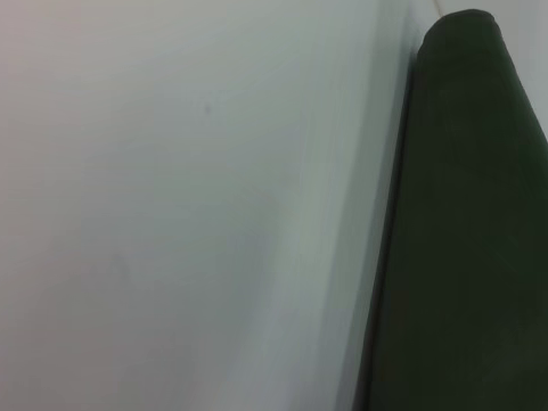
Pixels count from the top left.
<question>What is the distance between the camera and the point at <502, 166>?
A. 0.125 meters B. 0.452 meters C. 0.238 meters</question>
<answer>C</answer>
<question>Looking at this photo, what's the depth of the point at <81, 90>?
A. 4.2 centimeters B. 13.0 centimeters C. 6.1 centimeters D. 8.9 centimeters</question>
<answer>B</answer>
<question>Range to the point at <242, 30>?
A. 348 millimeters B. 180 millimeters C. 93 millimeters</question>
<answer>B</answer>
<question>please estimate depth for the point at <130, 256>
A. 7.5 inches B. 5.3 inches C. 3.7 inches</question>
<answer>B</answer>
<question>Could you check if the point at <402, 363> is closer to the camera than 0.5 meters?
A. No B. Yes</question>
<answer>B</answer>
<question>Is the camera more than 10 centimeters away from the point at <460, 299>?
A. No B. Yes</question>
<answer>B</answer>
